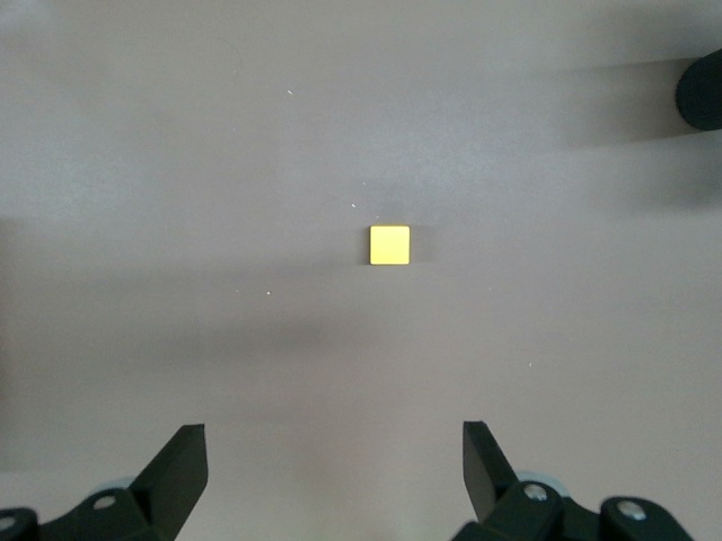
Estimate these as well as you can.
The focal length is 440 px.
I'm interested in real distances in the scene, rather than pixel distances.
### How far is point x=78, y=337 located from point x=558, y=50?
78.1 centimeters.

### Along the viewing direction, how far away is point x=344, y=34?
56.3 centimeters.

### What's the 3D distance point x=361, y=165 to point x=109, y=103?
34.9 centimeters.

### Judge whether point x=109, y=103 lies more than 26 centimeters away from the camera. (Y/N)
Y.

